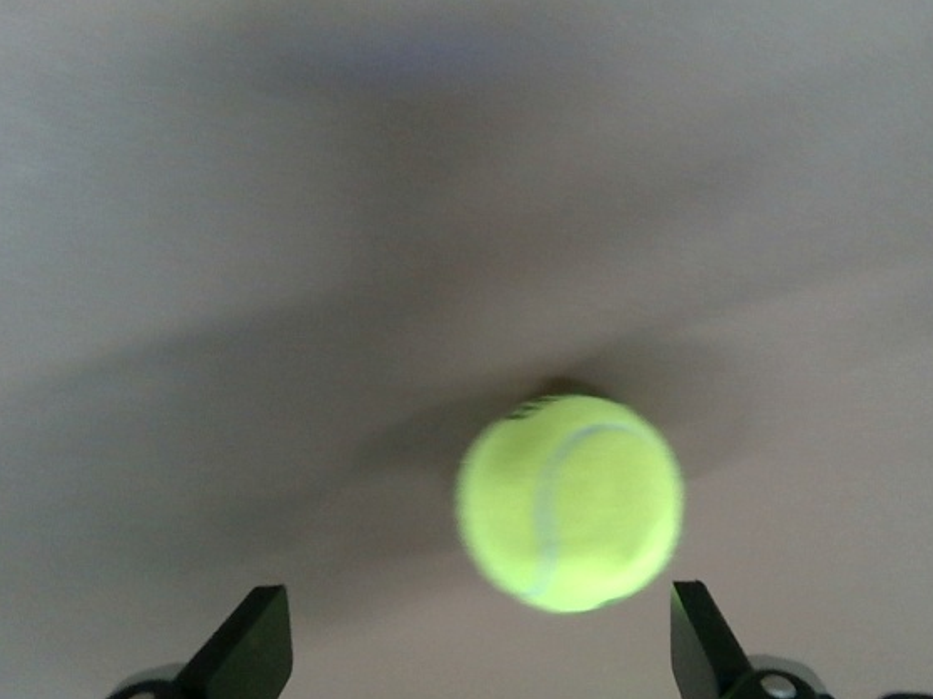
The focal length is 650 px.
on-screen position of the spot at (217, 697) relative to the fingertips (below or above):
below
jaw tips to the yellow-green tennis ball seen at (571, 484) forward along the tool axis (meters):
0.024
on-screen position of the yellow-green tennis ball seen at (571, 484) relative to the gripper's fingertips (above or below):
above
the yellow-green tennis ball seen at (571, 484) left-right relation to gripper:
right
